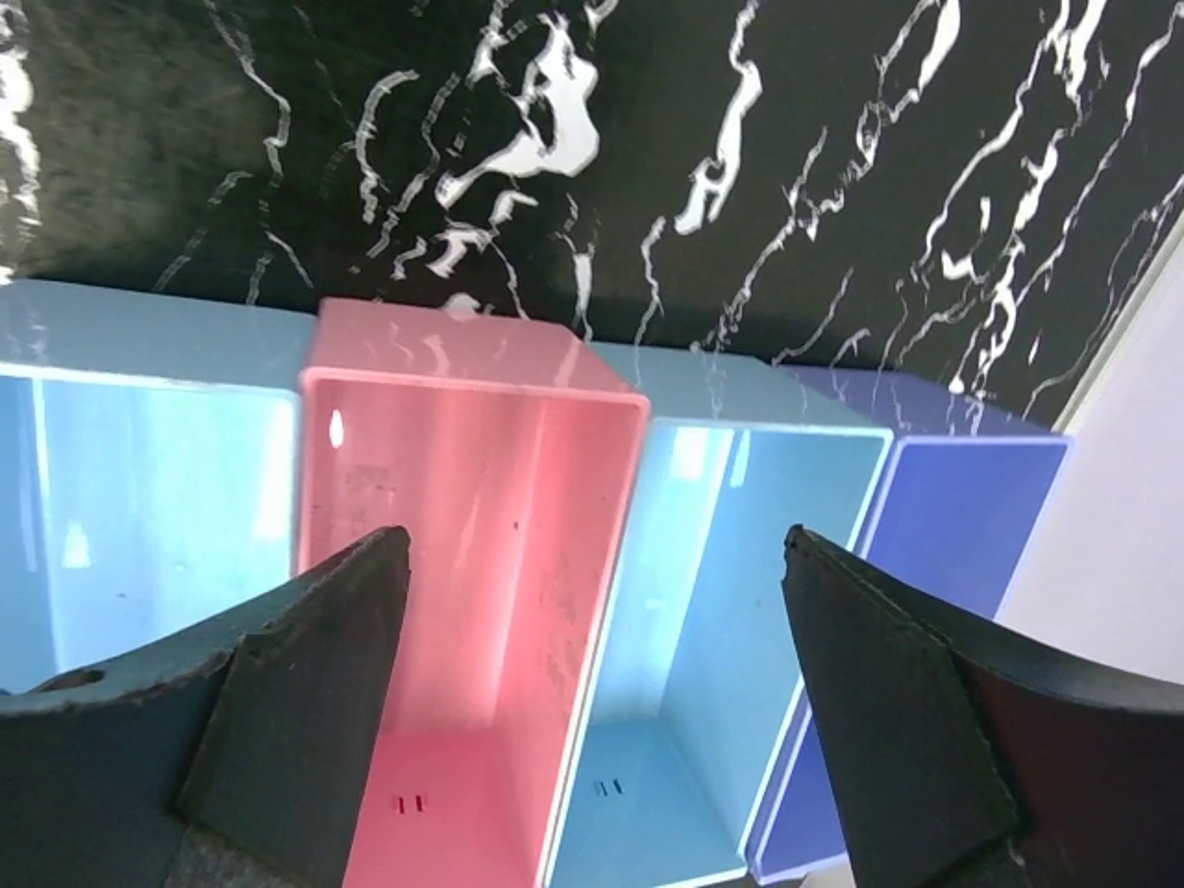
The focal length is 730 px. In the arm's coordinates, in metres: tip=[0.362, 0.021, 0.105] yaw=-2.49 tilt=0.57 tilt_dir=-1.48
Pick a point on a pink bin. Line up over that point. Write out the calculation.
Pink bin: at (483, 433)
Spot straight below the gripper: (499, 408)
Gap right in the image ≈ -0.006 m
Gap up in the image ≈ -0.008 m
Image right, in the arm's axes = (cos(yaw), sin(yaw)) = (cos(-2.49), sin(-2.49)) = (-0.795, -0.606)
Image up, in the arm's axes = (-sin(yaw), cos(yaw)) = (0.606, -0.795)
Move = gap right × image right + gap up × image up = -0.006 × (-0.795, -0.606) + (-0.008) × (0.606, -0.795) = (0.000, 0.010) m
Goal = tip + move = (0.362, 0.021) + (0.000, 0.010) = (0.362, 0.031) m
Distance to move = √(0.000² + 0.010²) = 0.010 m
Lined up before the move (within 0.02 m)? 0.010 < 0.02, so yes
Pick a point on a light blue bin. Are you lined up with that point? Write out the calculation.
Light blue bin: at (750, 454)
Spot straight below the gripper: (499, 408)
Gap right in the image ≈ 0.085 m
Gap up in the image ≈ -0.024 m
Image right, in the arm's axes = (cos(yaw), sin(yaw)) = (cos(-2.49), sin(-2.49)) = (-0.795, -0.606)
Image up, in the arm's axes = (-sin(yaw), cos(yaw)) = (0.606, -0.795)
Move = gap right × image right + gap up × image up = 0.085 × (-0.795, -0.606) + (-0.024) × (0.606, -0.795) = (-0.082, -0.032) m
Goal = tip + move = (0.362, 0.021) + (-0.082, -0.032) = (0.280, -0.011) m
Distance to move = √((-0.082)² + (-0.032)²) = 0.088 m
Lined up (within 0.02 m)? 0.088 ≥ 0.02, so no
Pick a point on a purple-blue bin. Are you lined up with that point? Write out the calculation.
Purple-blue bin: at (972, 470)
Spot straight below the gripper: (499, 408)
Gap right in the image ≈ 0.147 m
Gap up in the image ≈ -0.024 m
Image right, in the arm's axes = (cos(yaw), sin(yaw)) = (cos(-2.49), sin(-2.49)) = (-0.795, -0.606)
Image up, in the arm's axes = (-sin(yaw), cos(yaw)) = (0.606, -0.795)
Move = gap right × image right + gap up × image up = 0.147 × (-0.795, -0.606) + (-0.024) × (0.606, -0.795) = (-0.131, -0.070) m
Goal = tip + move = (0.362, 0.021) + (-0.131, -0.070) = (0.231, -0.049) m
Distance to move = √((-0.131)² + (-0.070)²) = 0.149 m
Lined up (within 0.02 m)? 0.149 ≥ 0.02, so no
